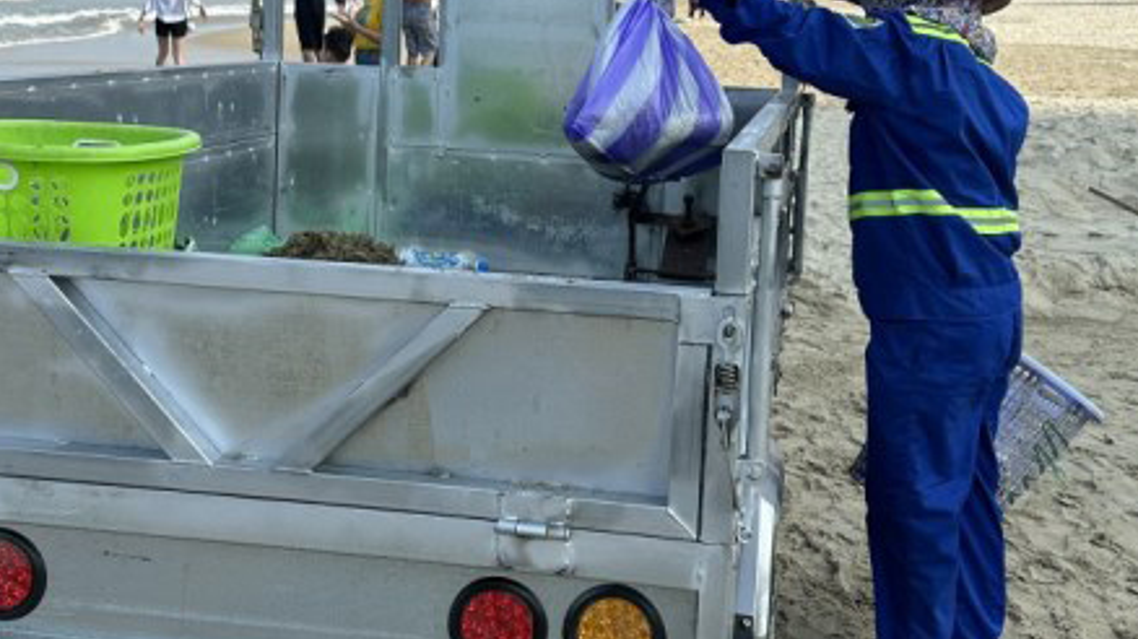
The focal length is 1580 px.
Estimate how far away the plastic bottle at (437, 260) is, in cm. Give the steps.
Opposite edges: (396, 254), (488, 264)
True size ~ 23.1 cm
Apparent size = sqrt((488 - 396)**2 + (264 - 254)**2) = 93 px
Distance = focal length * true size / apparent size = 1580 * 23.1 / 93 = 392.5 cm
